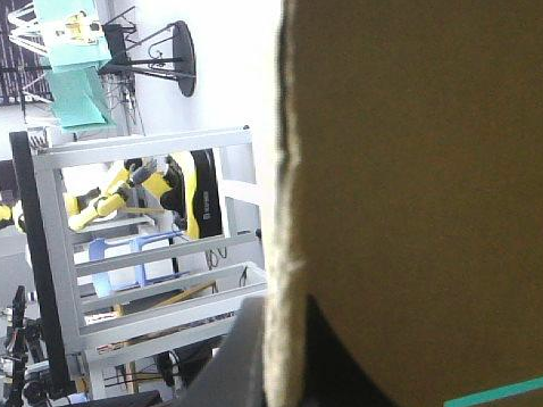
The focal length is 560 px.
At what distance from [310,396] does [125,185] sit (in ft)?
10.656

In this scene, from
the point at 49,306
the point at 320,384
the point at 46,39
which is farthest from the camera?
the point at 46,39

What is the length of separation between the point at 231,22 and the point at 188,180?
91.1 cm

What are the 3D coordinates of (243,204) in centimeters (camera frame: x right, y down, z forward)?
(-14.0, 0.3, 282.4)

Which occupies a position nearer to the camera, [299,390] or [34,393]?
[299,390]

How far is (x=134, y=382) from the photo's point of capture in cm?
224.8

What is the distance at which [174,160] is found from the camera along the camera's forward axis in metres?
3.292

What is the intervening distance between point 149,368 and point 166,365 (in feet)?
0.310

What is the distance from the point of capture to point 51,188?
5.102 feet

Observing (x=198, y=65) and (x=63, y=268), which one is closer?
(x=63, y=268)

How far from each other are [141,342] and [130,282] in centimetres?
139.6

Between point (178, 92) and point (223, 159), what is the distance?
3.208 feet

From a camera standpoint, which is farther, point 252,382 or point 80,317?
point 80,317

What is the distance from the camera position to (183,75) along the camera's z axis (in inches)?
131.06

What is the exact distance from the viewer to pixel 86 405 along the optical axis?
1.586 m

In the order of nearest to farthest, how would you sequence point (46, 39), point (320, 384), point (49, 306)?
1. point (320, 384)
2. point (49, 306)
3. point (46, 39)

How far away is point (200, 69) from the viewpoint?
10.217 ft

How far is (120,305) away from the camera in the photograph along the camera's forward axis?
8.813 feet

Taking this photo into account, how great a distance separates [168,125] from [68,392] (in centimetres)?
248.0

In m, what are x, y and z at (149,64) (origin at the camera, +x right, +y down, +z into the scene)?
(-0.762, -0.871, 3.504)

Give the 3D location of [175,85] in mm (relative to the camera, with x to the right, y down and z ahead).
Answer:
(-616, -758, 3601)

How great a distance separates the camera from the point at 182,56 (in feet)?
10.952

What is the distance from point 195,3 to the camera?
2.971 meters
